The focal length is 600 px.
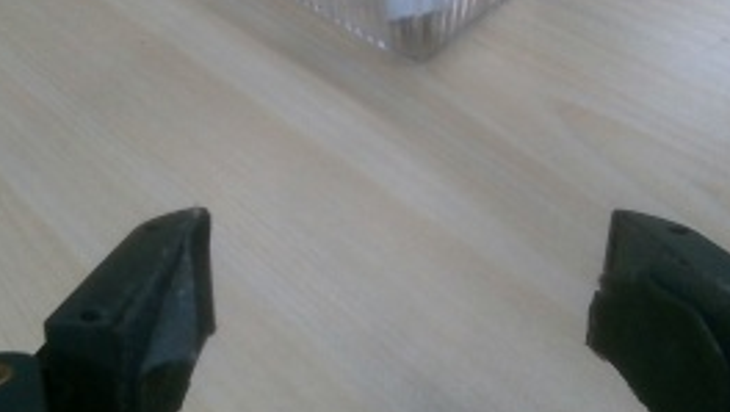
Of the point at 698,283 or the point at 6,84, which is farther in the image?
the point at 6,84

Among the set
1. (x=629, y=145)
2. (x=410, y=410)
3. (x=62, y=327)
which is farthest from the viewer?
(x=629, y=145)

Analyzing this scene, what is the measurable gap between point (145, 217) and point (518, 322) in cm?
11.9

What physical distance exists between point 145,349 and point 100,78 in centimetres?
19.1

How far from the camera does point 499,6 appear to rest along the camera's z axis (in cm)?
23.9

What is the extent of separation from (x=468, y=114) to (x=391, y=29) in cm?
4.3

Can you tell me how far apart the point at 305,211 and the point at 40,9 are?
0.551 ft

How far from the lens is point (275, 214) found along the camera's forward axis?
19.0cm

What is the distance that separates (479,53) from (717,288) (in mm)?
166

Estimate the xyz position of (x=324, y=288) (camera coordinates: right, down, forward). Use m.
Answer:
(-0.012, 0.024, 0.173)

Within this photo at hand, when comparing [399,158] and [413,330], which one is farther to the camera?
[399,158]

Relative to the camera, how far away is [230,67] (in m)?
0.229

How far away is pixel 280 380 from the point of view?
0.159 metres

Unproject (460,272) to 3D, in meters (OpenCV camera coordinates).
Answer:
(0.027, 0.019, 0.174)

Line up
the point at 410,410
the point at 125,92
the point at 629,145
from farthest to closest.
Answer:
the point at 125,92 > the point at 629,145 > the point at 410,410

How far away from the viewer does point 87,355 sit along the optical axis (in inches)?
2.55

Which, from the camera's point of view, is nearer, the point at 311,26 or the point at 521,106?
the point at 521,106

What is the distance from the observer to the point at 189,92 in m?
0.223

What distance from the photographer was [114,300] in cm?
6.9

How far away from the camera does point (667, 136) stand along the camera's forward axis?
7.78 inches

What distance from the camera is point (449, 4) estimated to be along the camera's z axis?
21.0 centimetres

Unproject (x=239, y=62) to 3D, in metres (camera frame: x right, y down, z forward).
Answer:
(-0.049, -0.056, 0.231)

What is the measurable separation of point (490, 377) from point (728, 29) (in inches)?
6.48
